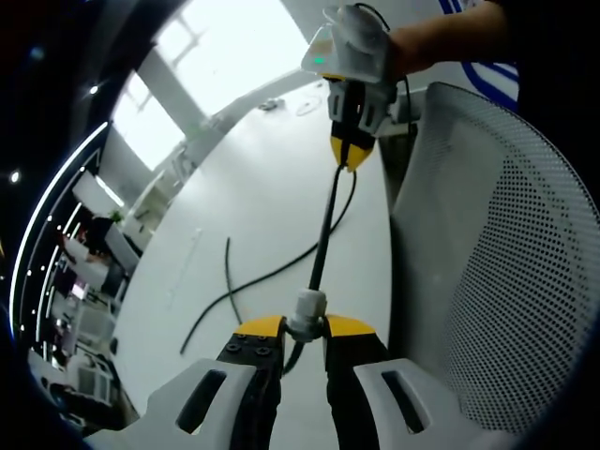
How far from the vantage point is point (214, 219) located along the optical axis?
60.0 centimetres

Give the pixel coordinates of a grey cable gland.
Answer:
(308, 307)

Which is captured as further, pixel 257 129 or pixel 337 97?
pixel 257 129

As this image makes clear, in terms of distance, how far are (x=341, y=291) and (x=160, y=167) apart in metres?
3.886

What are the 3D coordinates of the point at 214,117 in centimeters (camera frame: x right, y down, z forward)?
(-120.8, -148.4, 217.6)

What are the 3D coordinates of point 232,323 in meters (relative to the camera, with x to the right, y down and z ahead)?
(-0.137, 0.184, 0.328)

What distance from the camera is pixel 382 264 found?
0.279 meters

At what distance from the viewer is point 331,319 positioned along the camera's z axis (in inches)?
4.11

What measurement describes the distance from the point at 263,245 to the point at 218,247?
160mm

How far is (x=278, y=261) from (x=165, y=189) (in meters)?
3.003

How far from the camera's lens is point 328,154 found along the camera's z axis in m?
0.529

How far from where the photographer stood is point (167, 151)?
263.0cm

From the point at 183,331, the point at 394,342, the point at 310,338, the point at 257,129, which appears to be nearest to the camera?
the point at 310,338

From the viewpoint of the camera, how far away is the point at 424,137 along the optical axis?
0.187 m

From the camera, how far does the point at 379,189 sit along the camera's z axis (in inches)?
14.56

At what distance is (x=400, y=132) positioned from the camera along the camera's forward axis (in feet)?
4.833

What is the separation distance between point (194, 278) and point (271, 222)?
0.266m

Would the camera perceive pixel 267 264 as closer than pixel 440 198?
No
